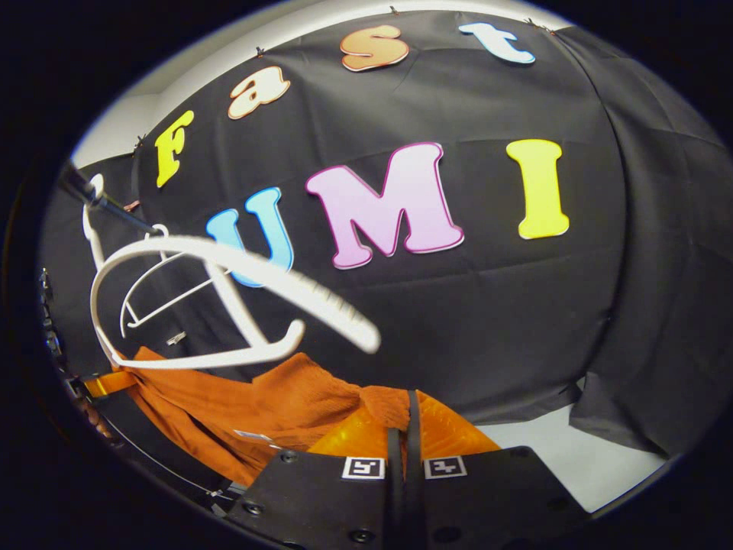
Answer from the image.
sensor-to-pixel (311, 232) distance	25.7 in
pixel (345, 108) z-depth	19.8 in
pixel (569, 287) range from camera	21.6 in
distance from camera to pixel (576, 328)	23.7 in
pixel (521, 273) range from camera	22.5 in
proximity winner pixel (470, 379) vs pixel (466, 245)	pixel (466, 245)
